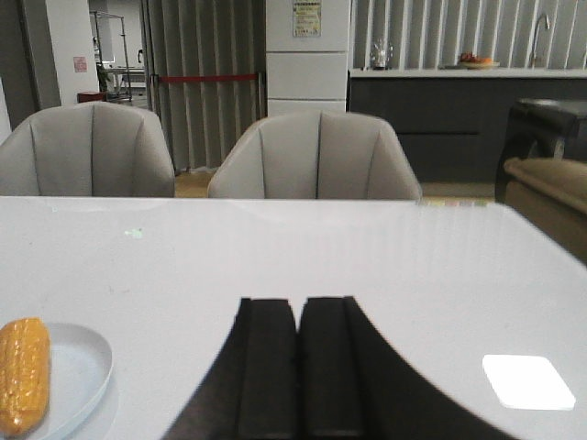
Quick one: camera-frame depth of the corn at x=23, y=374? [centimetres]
36.5 centimetres

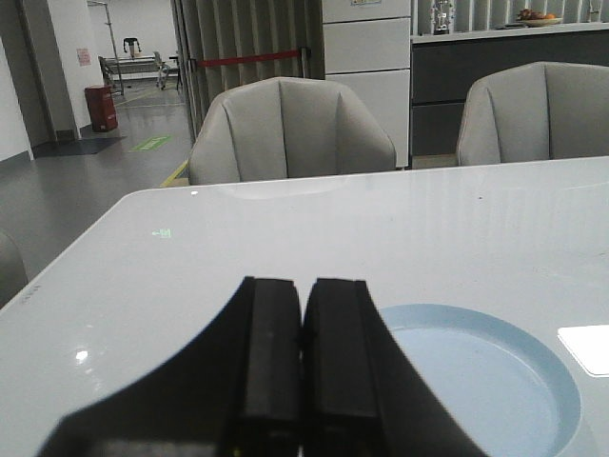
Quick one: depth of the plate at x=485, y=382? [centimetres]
36.5 centimetres

